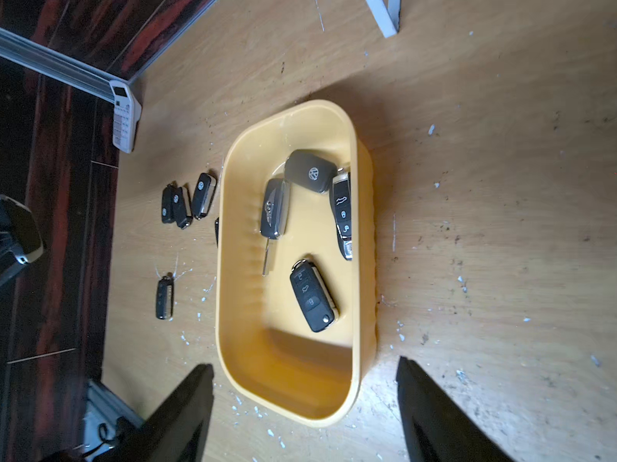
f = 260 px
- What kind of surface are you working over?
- a light wood-look tabletop, scattered with small bits of debris
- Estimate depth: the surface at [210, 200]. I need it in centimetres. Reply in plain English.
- 40.7 cm, roughly.
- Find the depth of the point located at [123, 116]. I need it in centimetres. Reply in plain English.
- 61.7 cm from the camera.
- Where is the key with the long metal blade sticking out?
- in the yellow tray
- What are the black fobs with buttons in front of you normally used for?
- locking, unlocking and starting cars
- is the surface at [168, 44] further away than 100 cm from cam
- no
